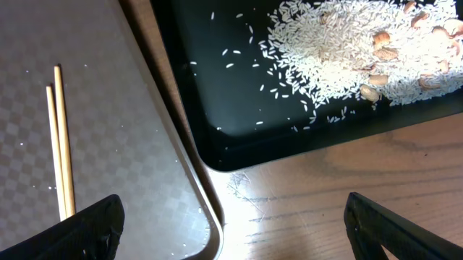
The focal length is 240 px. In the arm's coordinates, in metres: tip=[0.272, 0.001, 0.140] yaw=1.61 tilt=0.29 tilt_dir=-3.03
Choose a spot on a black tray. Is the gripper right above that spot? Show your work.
Black tray: pixel (226, 103)
Spot straight below the gripper: (233, 143)
Error right in the image ≈ -0.007 m
Error up in the image ≈ 0.040 m
Image right, in the arm's axes = (cos(yaw), sin(yaw)) = (cos(1.61), sin(1.61)) = (-0.039, 0.999)
Image up, in the arm's axes = (-sin(yaw), cos(yaw)) = (-0.999, -0.039)
Move = error right × image right + error up × image up = -0.007 × (-0.039, 0.999) + 0.040 × (-0.999, -0.039) = (-0.040, -0.009) m
Goal = tip + move = (0.272, 0.001) + (-0.040, -0.009) = (0.232, -0.008) m
Distance to move = √((-0.040)² + (-0.009)²) = 0.041 m
Lined up (within 0.02 m)? 0.041 ≥ 0.02, so no
